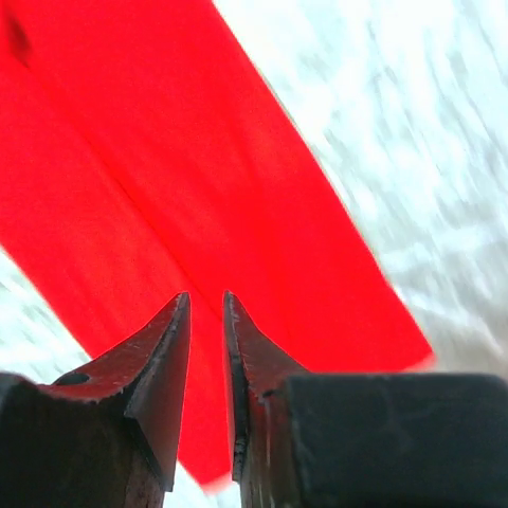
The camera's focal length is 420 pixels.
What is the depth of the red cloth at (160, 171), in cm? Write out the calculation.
Actual size ≈ 22.4 cm
Edge pixels: (20, 265), (273, 97)
Size in the image = sqrt((273 - 20)^2 + (265 - 97)^2) = 304 px
Depth = focal length * actual size / size in the image = 420 * 22.4 / 304 = 30.9 cm
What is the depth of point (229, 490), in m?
0.38
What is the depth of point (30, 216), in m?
0.31
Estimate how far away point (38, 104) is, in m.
0.28
